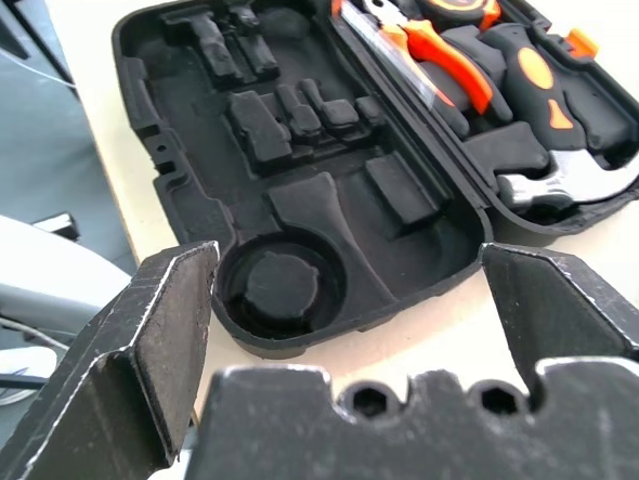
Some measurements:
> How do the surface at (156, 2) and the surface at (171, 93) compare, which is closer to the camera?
The surface at (171, 93)
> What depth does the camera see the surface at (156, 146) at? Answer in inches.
8.7 inches
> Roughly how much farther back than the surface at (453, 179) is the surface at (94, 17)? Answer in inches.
3.7 inches
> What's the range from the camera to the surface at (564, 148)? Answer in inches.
9.8 inches
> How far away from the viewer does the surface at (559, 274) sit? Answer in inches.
2.8 inches
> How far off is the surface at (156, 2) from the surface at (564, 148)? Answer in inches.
12.3 inches
